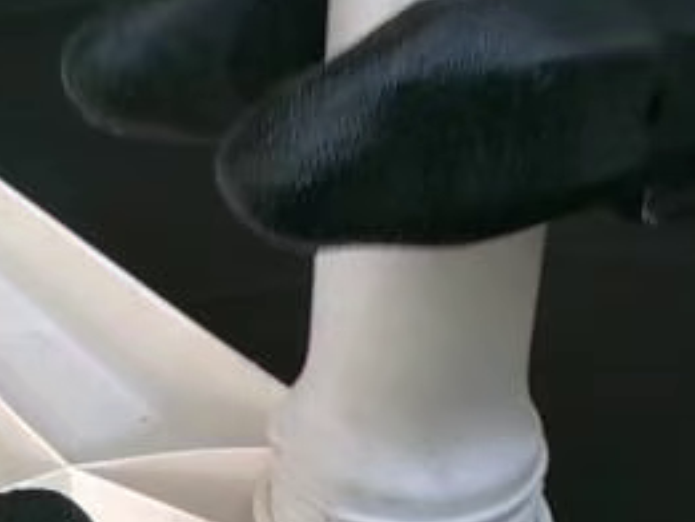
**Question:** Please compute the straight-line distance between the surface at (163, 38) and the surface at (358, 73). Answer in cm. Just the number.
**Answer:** 6.6

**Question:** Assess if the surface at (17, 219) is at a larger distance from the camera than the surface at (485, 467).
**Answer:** Yes.

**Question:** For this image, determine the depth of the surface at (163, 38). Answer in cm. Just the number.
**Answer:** 17.2

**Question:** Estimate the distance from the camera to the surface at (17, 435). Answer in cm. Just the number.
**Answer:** 24.2

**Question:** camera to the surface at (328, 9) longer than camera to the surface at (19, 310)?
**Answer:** No.

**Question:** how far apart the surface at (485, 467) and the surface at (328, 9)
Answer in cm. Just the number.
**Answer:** 8.1

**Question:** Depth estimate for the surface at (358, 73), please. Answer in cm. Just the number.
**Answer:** 11.5

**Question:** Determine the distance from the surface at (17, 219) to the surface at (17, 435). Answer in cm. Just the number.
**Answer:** 12.0

